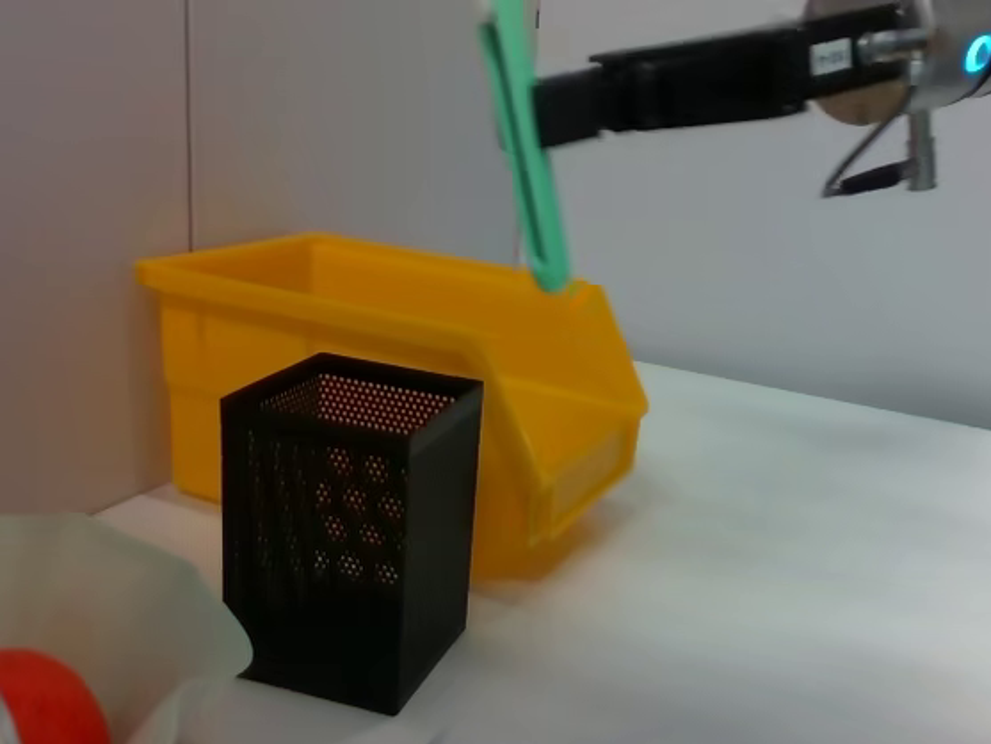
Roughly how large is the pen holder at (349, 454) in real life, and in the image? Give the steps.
True size ≈ 13.2 cm
Edges: (332, 698), (355, 359)
Apparent size = √((355 - 332)² + (698 - 359)²) = 340 px
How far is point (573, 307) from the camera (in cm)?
57.0
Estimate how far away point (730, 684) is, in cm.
43.9
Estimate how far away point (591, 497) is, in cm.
52.5
